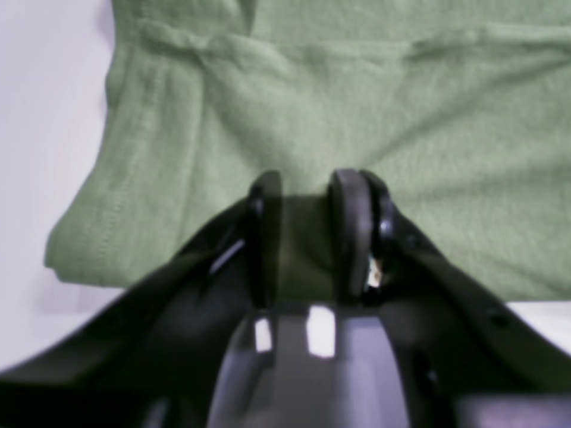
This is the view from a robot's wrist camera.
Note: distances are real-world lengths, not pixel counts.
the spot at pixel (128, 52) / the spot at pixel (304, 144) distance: 4.0 inches
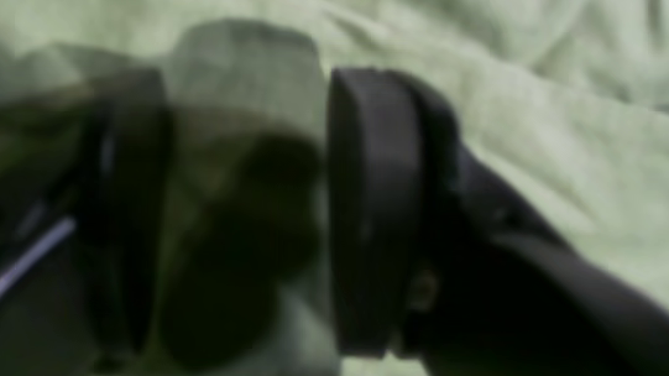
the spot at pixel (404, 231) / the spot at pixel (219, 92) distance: 1.9 inches
